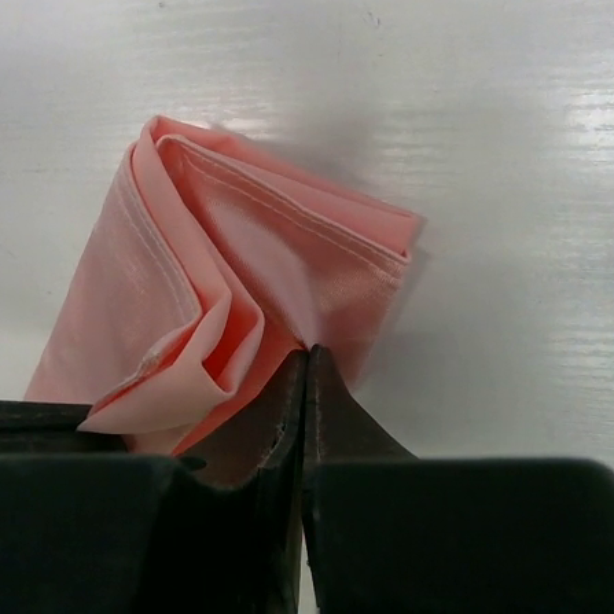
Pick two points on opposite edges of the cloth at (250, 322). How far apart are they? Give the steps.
True span ~ 8.3 cm
Endpoints: (84, 250), (358, 370)
Span in pixels = sqrt((358 - 84)**2 + (370 - 250)**2) = 299 px
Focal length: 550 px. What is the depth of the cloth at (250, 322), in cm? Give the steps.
Distance from the camera = focal length * true span / span in pixels = 550 * 8.3 / 299 = 15.3 cm
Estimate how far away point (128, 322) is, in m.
0.141
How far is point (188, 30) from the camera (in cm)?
15.3
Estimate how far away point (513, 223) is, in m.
0.139
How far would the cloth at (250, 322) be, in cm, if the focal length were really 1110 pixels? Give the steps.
Distance from the camera = focal length * true span / span in pixels = 1110 * 8.3 / 299 = 30.8 cm
